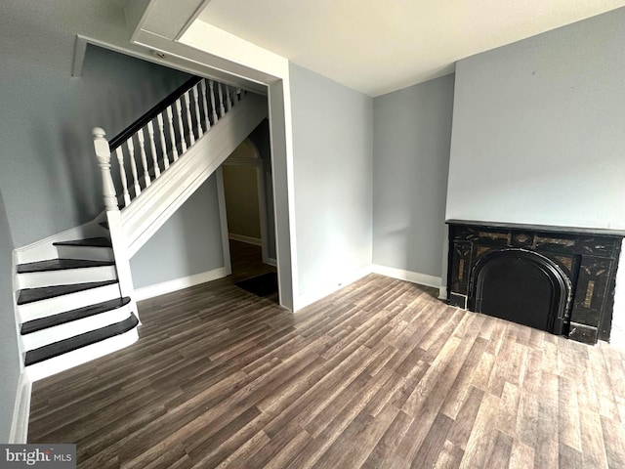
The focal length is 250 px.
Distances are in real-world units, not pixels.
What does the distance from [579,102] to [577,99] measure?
0.10 feet

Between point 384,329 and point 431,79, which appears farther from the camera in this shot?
point 431,79

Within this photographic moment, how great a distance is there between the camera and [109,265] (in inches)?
94.9

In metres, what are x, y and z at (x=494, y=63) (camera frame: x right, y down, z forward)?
(1.80, -1.68, 2.44)

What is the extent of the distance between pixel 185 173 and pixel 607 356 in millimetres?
4269

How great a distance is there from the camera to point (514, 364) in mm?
1953

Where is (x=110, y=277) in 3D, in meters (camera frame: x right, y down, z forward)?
(-2.00, 0.42, 2.45)

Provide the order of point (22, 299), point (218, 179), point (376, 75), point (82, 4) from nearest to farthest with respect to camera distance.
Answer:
point (82, 4)
point (22, 299)
point (376, 75)
point (218, 179)

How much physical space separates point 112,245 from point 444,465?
301cm

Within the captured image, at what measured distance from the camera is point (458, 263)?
9.18 feet

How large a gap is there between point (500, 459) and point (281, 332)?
177 cm

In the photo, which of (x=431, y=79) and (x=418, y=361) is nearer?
(x=418, y=361)

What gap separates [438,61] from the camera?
2.61 m

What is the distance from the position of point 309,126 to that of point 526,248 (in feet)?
8.39

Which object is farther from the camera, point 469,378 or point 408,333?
point 408,333

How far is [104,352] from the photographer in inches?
86.1

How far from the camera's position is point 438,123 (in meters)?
3.10

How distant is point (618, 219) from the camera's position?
2.08 metres

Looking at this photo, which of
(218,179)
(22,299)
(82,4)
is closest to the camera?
(82,4)

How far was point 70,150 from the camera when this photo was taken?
274 centimetres

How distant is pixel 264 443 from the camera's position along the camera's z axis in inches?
55.3

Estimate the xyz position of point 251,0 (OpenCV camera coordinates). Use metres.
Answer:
(-0.41, -1.56, 1.65)

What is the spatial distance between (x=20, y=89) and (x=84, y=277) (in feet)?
6.28
